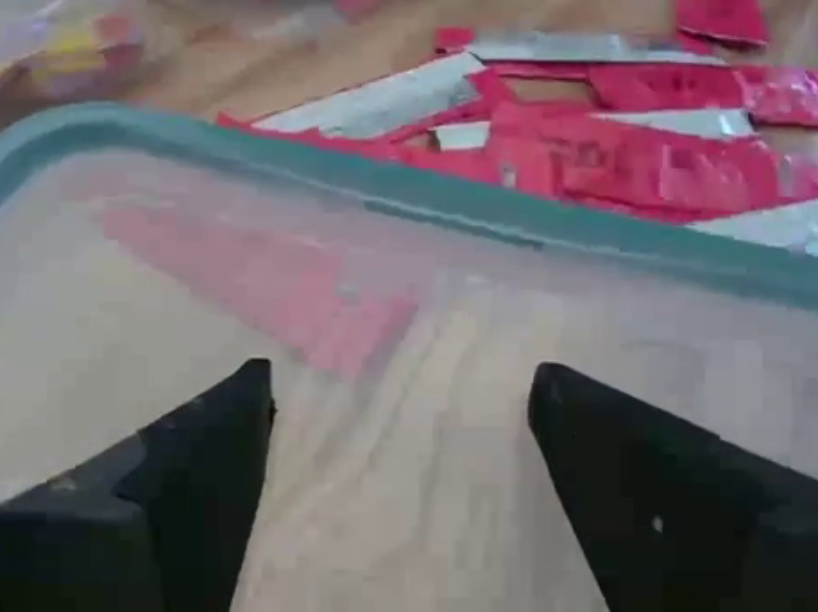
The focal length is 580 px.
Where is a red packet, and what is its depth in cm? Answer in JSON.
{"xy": [716, 2], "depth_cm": 25.2}
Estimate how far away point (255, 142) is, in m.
0.206
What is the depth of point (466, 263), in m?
0.182
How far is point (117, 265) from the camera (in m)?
0.187
